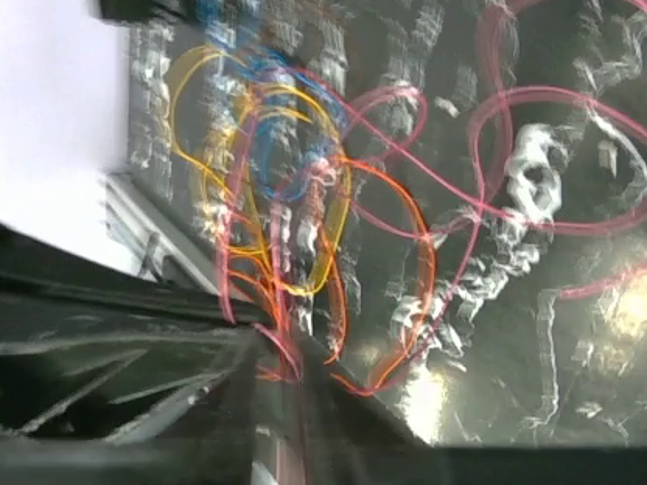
what depth is the point at [146, 98] at
(in centimeters) Answer in a sentence. Answer: Along the camera's viewing axis, the point at [146, 98] is 65.4 centimetres out.
Could you estimate how far the point at [132, 69] is from the camera? (in centimeters) Answer in a sentence. Answer: From the look of it, the point at [132, 69] is 67.5 centimetres from the camera.
Estimate, in the real 3D scene, the distance from the point at [336, 409] to the point at [587, 285]. (in centimeters) Reply in plain English. Answer: Straight-line distance, the point at [336, 409] to the point at [587, 285]: 22.0 centimetres.
How far is the point at [336, 409] from where the picture was taken? (in centimeters) Answer in a sentence. Answer: The point at [336, 409] appears at a camera distance of 9.2 centimetres.
From where this photo was taken, how far away is the point at [355, 39]? (in centimeters) Answer in a sentence. Answer: The z-distance from the camera to the point at [355, 39] is 37.8 centimetres.
How far away does the point at [587, 285] sit from the point where this was shot? (in centimeters) Answer in a sentence. Answer: The point at [587, 285] appears at a camera distance of 27.9 centimetres.
